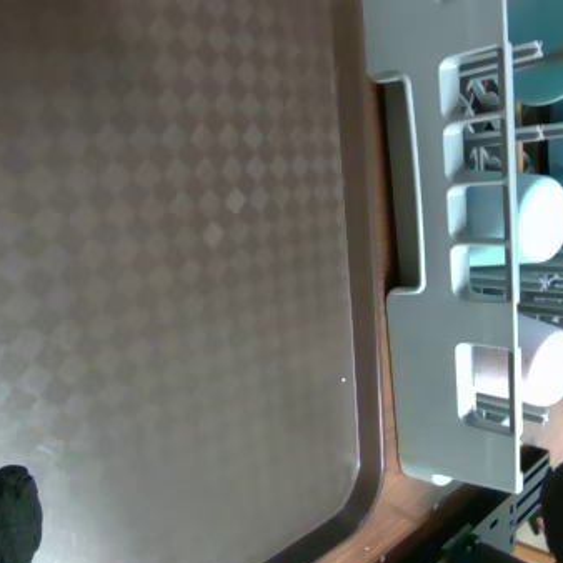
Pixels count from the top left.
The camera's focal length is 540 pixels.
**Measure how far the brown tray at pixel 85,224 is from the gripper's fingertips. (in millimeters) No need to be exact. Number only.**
199

